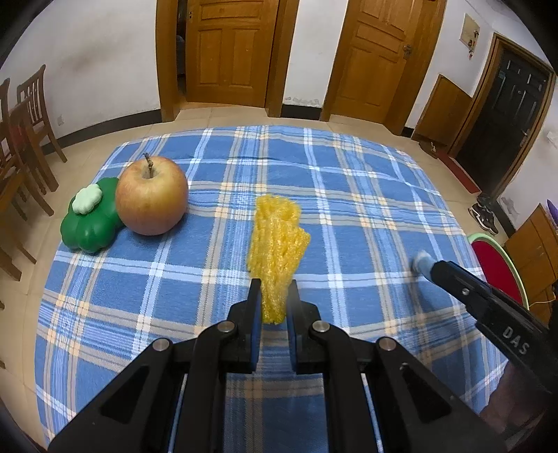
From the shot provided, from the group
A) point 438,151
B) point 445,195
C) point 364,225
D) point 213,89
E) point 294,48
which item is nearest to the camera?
point 364,225

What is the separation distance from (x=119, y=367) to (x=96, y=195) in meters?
0.155

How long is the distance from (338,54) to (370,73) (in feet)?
1.694

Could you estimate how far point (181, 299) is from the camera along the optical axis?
14.6cm

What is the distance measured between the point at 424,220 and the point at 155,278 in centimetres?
31.5

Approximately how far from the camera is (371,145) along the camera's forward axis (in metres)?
0.319

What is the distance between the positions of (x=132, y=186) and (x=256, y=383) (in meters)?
0.169

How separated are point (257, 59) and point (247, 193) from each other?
5.802 feet

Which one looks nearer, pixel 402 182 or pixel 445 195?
pixel 402 182

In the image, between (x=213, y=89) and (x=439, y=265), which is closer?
(x=439, y=265)

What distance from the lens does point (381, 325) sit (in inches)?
5.92

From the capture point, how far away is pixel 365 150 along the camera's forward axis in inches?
12.11

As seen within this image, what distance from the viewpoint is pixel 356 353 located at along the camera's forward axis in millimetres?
65

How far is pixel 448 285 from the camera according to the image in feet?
0.383

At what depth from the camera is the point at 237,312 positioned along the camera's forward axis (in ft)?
0.296

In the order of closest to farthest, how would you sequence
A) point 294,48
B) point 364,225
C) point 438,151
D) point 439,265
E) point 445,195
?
1. point 439,265
2. point 364,225
3. point 294,48
4. point 445,195
5. point 438,151

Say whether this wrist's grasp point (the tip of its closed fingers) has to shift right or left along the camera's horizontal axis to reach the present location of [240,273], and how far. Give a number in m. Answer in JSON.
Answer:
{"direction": "left", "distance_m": 0.028}

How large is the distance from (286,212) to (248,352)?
3.78 inches

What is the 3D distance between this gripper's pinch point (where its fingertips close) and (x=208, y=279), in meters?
0.061

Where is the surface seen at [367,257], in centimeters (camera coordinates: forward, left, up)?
(19.1, -8.7, -2.6)

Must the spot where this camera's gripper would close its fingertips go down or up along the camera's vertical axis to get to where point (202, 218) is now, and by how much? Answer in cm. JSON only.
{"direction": "up", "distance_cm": 4.6}

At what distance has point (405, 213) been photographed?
0.241 meters

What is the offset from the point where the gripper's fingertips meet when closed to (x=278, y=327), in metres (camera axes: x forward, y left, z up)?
(0.013, -0.002, -0.035)

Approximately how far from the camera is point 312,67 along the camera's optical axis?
1.277 m

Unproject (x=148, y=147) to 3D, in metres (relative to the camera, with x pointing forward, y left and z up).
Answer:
(0.261, 0.190, 0.123)

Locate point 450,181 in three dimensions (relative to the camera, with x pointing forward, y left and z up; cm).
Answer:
(150.6, -165.6, 46.5)

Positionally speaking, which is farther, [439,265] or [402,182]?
[402,182]
